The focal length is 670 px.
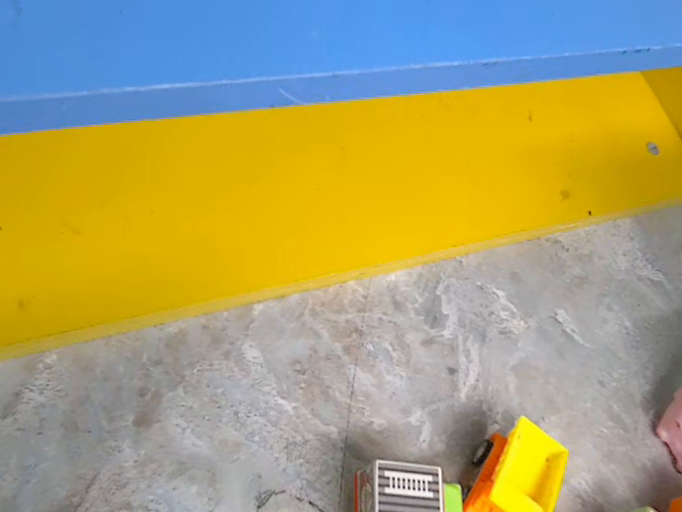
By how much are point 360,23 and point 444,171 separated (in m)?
0.172

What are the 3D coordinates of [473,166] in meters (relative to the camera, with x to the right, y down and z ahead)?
(0.075, -0.046, 0.377)

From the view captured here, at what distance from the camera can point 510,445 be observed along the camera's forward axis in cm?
28.3

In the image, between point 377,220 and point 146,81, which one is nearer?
point 146,81

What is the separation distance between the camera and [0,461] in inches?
10.02

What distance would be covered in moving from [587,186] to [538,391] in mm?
129

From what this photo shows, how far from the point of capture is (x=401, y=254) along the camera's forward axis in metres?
0.337

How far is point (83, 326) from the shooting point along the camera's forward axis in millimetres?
275

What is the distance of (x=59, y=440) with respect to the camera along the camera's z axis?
0.264 m

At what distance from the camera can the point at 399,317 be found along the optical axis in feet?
1.093

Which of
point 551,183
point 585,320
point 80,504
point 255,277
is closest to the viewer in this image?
point 80,504

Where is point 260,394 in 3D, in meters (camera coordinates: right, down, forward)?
(-0.035, 0.058, 0.294)

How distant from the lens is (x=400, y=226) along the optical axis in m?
0.344

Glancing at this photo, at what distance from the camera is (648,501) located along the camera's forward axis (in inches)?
12.73

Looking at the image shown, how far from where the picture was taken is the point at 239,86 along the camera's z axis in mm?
186

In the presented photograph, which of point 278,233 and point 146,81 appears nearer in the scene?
point 146,81

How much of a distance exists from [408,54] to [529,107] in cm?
22.8

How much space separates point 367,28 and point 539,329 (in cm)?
20.4

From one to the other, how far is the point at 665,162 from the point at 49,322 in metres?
0.371

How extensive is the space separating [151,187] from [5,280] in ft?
0.238

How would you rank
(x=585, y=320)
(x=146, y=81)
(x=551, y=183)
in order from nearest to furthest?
(x=146, y=81) → (x=585, y=320) → (x=551, y=183)

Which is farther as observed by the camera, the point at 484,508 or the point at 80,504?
the point at 484,508

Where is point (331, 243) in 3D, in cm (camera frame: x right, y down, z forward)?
(-0.4, -0.5, 32.8)
